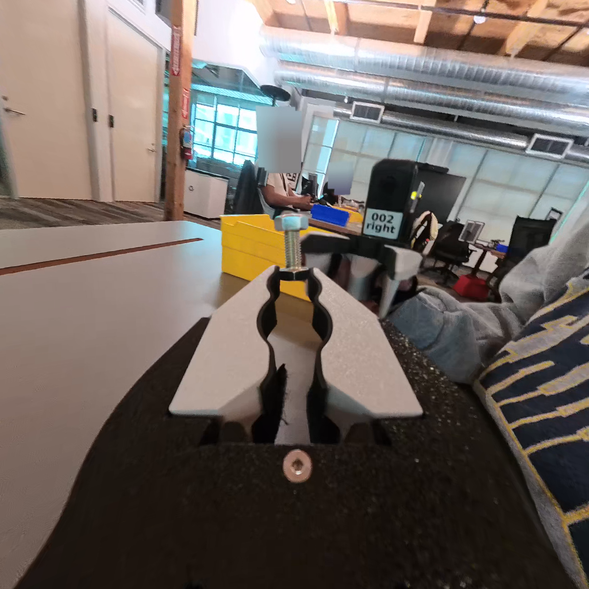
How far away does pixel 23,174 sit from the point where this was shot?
About 289.1 cm.
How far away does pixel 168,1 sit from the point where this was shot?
About 358.5 cm.
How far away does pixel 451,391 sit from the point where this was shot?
About 6.8 cm.
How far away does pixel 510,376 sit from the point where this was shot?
About 24.2 cm.
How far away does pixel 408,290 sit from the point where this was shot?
About 24.2 cm.
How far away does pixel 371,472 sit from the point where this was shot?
About 4.9 cm.
